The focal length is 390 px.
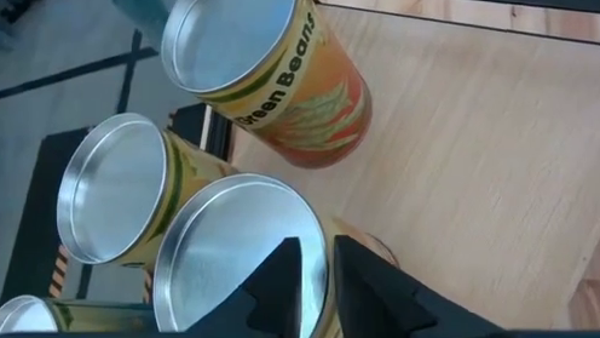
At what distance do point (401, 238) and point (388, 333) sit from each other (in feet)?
0.47

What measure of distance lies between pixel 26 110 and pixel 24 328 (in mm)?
2896

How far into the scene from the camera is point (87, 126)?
2.10m

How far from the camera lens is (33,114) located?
2.42 m

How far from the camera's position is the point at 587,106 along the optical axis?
0.612ft

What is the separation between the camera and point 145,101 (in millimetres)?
1929

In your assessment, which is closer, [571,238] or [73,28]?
[571,238]

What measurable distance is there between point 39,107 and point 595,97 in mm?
2886

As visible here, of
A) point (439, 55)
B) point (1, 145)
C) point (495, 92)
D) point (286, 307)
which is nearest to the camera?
point (286, 307)

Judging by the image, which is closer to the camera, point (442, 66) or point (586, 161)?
point (586, 161)

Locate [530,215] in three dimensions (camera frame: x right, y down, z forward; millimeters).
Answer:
(104, 21, 182)

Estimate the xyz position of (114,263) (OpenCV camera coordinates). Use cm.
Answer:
(-7.7, 3.9, 15.6)

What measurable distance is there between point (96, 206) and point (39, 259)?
2.22m

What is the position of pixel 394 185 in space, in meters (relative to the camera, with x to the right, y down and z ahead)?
(0.051, 0.009, 0.214)

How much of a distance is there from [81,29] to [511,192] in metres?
2.86

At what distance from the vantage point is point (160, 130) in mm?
164

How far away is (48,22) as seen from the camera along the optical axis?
2700mm

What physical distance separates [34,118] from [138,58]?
92.4 cm

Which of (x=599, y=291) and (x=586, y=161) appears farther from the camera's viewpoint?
(x=599, y=291)

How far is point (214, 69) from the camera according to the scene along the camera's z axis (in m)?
0.16

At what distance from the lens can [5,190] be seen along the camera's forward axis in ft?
7.51

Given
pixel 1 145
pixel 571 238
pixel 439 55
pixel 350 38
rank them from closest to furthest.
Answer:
1. pixel 571 238
2. pixel 439 55
3. pixel 350 38
4. pixel 1 145

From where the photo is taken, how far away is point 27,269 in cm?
196.0
